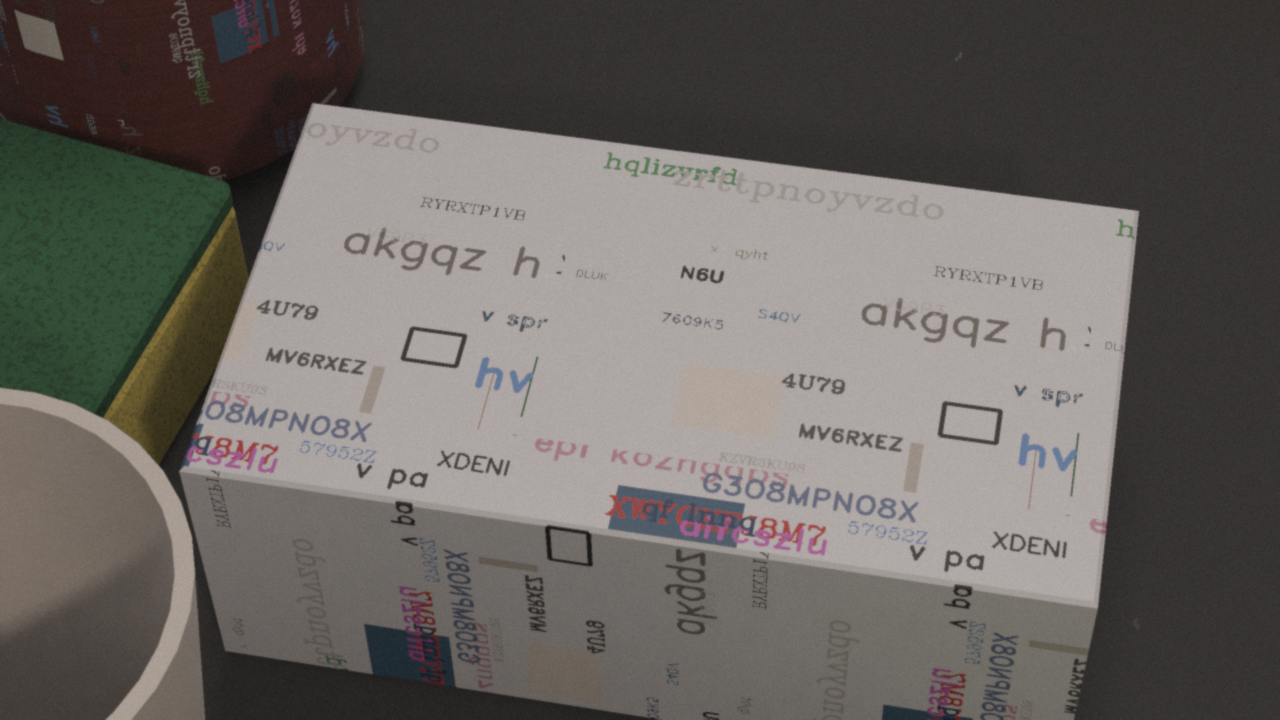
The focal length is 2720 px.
1. From where this photo was taken, how far away is the box located at 664,429 (cm)?
48.7 cm
2. From where this photo was taken, how far away is pixel 821,579 (cm)?
47.2 cm
3. From where this photo was taken, how far away is pixel 5,418 (cm)?
43.3 cm
4. From where this photo was taken, how far away is pixel 438,345 (cm)?
50.0 cm
5. From where this photo was taken, how far away is pixel 953,630 (cm)?
47.7 cm
